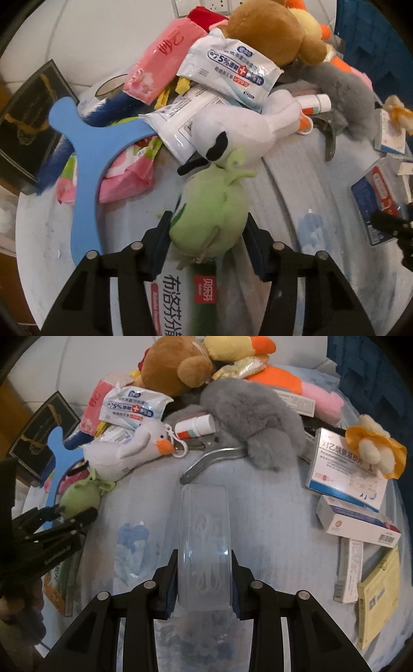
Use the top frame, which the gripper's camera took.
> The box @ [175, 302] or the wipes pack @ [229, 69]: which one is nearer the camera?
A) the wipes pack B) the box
B
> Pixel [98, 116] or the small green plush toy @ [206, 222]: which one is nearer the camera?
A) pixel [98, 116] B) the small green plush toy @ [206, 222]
B
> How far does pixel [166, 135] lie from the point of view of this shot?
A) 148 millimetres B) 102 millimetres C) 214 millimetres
A
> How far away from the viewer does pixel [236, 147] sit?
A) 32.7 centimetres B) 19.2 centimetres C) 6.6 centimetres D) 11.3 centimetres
D
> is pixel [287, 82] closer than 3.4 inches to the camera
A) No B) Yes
A
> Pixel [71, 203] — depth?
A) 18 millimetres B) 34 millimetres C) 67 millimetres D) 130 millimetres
D
